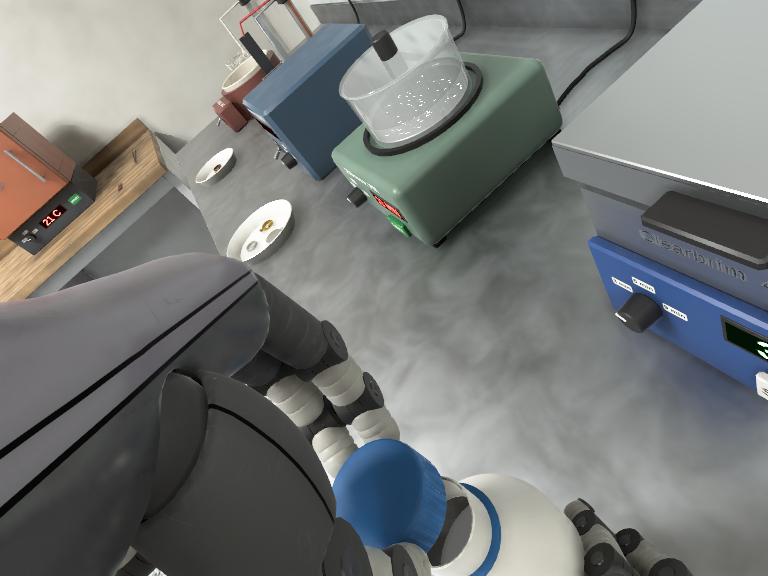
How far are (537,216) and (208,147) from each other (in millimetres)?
1146

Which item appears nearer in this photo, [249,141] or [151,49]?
[249,141]

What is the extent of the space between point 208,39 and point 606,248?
2.200 meters

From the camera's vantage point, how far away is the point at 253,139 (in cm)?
120.1

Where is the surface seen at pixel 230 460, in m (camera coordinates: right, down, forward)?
(-0.023, 0.026, 0.072)

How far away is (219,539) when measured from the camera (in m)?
0.071

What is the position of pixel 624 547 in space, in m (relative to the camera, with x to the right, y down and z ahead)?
(0.110, 0.118, 0.219)

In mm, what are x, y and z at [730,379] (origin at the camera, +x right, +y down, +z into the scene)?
(232, 61, 322)

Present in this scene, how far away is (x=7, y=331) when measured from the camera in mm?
55

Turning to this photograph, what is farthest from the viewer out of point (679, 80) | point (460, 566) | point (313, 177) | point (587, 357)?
point (313, 177)

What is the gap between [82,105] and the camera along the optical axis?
195.6 centimetres

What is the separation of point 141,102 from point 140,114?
50mm

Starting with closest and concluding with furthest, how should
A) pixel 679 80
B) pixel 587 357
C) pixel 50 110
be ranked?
pixel 679 80
pixel 587 357
pixel 50 110

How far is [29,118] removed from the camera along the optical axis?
1.899 metres

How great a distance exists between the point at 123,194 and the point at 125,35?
2.588ft

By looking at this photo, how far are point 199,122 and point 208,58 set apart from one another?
273mm

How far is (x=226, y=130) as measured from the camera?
139.0cm

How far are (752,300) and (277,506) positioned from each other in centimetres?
28.1

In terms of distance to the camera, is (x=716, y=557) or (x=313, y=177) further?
(x=313, y=177)

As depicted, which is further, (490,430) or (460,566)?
(490,430)

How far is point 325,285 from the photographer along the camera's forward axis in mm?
643

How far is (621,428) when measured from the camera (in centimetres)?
33.9

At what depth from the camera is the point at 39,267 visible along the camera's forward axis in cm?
159.9
